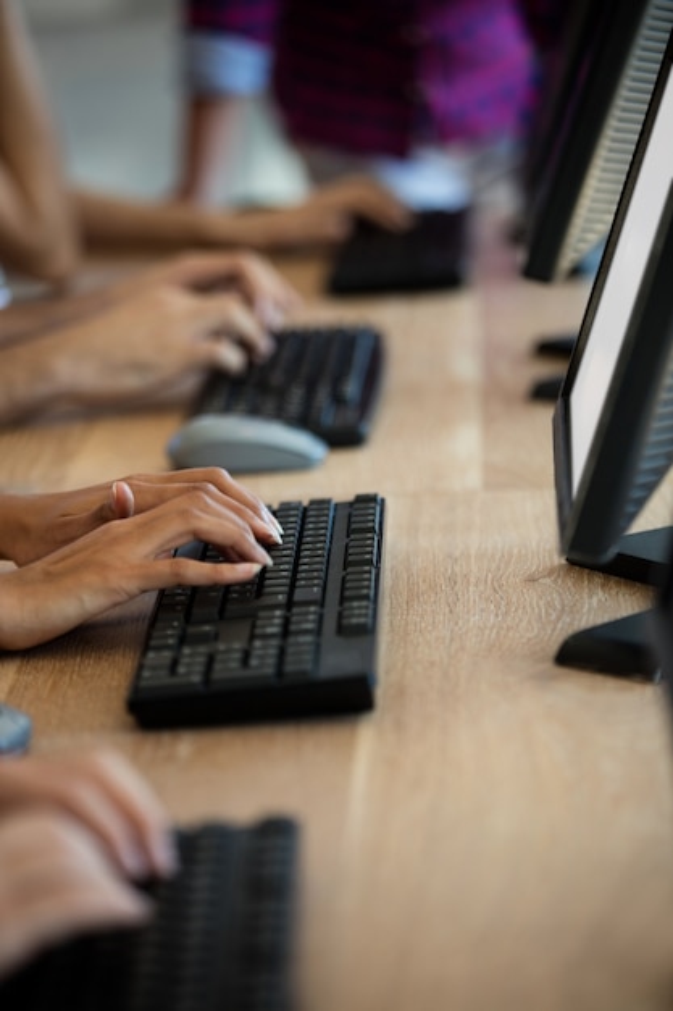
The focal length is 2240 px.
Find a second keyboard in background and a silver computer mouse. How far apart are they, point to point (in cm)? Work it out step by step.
Second keyboard in background: pixel (273, 627), depth ≈ 131.9 cm
Silver computer mouse: pixel (244, 444), depth ≈ 161.3 cm
Difference in the image plane ≈ 11.9 cm
Depth difference = 161.3 − 131.9 = 29.4 cm
Distance = √(difference in the image plane² + depth difference²) = √(11.9² + 29.4²) = 31.7 cm
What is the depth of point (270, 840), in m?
1.161
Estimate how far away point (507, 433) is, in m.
1.676
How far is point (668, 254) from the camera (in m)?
1.229
